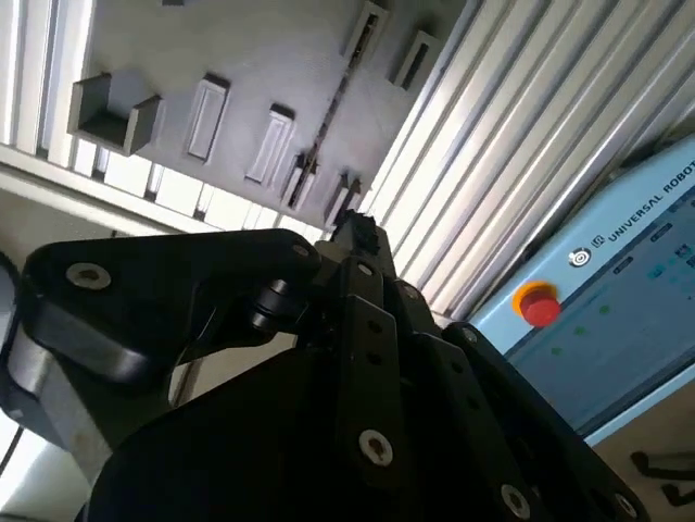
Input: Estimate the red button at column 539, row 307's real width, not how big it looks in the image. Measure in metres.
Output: approx. 0.03 metres
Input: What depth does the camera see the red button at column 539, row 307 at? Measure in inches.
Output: approx. 13 inches
